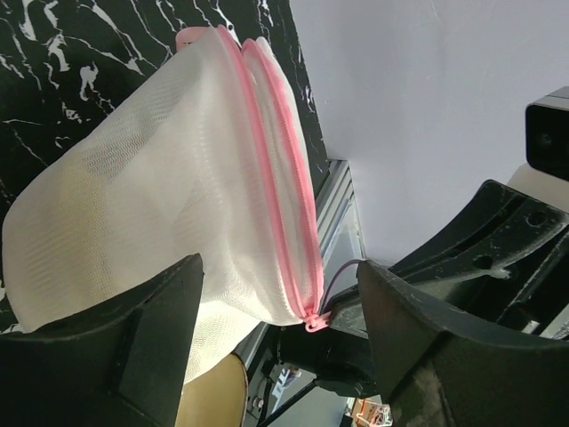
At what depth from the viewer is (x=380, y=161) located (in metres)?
0.592

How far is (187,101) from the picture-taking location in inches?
6.04

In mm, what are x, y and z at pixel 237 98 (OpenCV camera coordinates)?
(-21, -52, 152)

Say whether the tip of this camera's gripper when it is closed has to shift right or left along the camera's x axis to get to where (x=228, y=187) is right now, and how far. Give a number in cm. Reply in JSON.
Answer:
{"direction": "left", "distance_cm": 2.4}

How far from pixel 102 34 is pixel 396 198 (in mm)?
541

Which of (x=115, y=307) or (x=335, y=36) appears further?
(x=335, y=36)

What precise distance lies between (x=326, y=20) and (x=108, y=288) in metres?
0.424

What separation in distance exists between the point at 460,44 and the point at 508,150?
17.4cm

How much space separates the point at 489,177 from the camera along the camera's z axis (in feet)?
1.740

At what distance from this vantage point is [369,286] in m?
0.122

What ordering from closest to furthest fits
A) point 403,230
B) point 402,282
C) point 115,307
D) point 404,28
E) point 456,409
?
point 456,409 < point 115,307 < point 402,282 < point 404,28 < point 403,230

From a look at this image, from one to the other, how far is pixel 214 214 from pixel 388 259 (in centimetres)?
68.9

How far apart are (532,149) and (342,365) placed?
0.282 m

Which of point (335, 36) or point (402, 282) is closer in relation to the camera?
point (402, 282)

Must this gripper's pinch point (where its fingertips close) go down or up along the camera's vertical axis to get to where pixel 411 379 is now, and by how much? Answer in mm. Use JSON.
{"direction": "down", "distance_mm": 20}

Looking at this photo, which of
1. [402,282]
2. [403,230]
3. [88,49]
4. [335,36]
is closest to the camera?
[402,282]

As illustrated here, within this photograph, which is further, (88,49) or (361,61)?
(361,61)

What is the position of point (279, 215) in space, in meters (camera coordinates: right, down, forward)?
(-0.003, 0.000, 0.155)

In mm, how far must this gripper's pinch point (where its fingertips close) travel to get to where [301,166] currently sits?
43

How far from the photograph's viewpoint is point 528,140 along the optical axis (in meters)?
0.198

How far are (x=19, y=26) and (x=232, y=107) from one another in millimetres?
125

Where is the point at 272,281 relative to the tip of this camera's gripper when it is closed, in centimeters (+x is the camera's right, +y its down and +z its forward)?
(-0.4, 1.0, 1.0)

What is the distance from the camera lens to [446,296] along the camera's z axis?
180 millimetres

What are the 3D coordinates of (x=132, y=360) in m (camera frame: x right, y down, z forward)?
(-0.035, 0.032, 0.077)

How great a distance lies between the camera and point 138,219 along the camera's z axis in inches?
6.28

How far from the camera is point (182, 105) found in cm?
15.4

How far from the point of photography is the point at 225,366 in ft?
0.891
